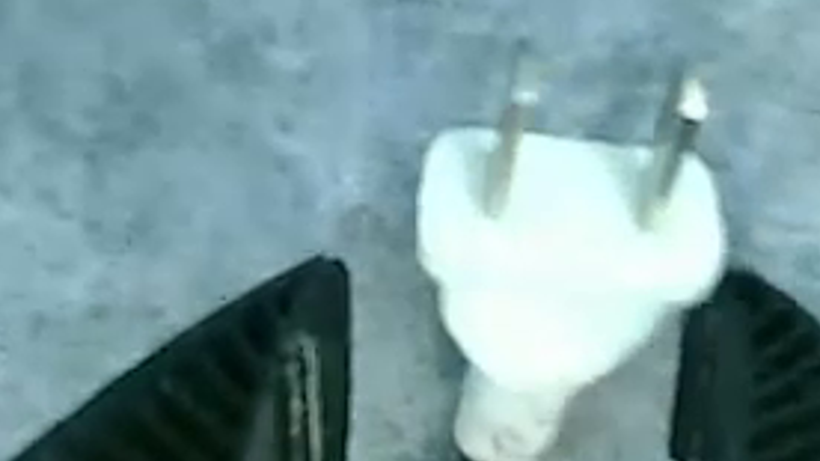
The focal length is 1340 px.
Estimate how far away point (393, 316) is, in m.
0.13
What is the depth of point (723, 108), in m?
0.11
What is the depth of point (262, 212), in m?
0.12
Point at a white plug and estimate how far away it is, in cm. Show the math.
Position in the image: (565, 242)
Edges: (432, 273), (723, 231)
Size in the image = √((723 − 432)² + (273 − 231)²) = 294 px
Real size ≈ 2.4 cm
Depth = focal length × real size ÷ size in the image = 1340 × 2.4 ÷ 294 = 10.9 cm
